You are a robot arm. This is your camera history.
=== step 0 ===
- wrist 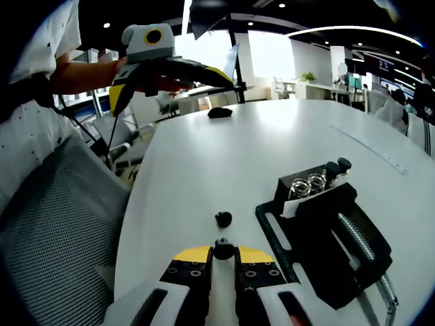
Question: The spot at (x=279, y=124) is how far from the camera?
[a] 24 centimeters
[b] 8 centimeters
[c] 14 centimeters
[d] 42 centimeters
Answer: d

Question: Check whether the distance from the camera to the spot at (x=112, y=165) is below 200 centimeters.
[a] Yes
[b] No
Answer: a

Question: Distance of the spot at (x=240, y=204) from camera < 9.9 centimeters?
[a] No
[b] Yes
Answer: a

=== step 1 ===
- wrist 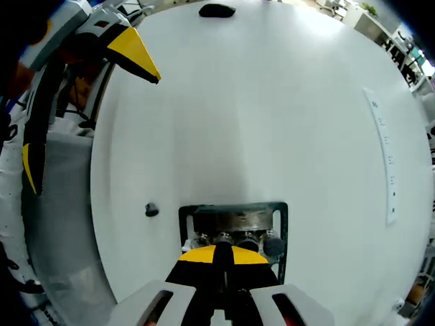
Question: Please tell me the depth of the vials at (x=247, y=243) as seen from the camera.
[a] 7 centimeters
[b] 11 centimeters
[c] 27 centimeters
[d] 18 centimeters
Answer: b

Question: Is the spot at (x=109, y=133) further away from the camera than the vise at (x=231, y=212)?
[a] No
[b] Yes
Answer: b

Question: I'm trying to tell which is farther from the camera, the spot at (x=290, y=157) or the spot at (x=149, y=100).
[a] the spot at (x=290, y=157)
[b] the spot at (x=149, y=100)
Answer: b

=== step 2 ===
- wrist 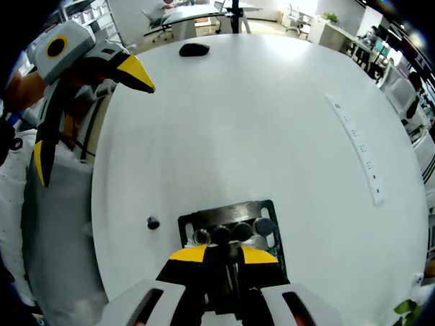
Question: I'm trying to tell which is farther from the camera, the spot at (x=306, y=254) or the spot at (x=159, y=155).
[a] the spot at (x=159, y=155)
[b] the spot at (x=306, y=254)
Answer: a

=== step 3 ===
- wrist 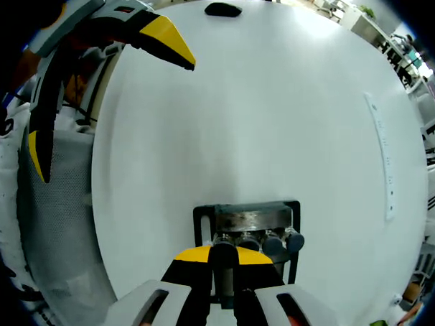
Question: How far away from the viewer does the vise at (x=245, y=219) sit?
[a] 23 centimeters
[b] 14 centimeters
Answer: b

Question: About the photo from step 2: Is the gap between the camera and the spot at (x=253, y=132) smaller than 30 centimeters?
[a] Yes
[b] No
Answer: a

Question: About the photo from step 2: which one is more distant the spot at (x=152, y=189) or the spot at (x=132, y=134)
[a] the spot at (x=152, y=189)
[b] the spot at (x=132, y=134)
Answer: b

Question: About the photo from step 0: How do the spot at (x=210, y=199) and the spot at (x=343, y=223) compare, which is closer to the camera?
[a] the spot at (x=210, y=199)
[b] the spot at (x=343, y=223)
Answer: b

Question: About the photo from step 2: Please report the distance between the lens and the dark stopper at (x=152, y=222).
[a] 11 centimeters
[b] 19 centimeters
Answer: b

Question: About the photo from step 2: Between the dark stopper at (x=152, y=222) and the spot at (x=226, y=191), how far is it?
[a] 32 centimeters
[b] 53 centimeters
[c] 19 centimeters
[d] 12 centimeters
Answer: d

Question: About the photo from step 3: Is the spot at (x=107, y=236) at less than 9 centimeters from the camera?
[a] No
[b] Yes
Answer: a

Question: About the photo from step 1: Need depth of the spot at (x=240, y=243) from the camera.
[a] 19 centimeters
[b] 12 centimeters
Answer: b

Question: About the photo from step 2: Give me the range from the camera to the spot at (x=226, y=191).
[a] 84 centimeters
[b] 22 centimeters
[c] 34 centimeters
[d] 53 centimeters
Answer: b

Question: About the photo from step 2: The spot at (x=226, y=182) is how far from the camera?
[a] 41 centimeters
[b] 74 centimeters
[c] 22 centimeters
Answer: c

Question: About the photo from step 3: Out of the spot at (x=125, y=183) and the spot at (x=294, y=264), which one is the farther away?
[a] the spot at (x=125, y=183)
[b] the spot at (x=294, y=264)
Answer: a

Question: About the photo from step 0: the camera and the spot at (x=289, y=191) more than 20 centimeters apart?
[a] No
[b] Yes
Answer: a

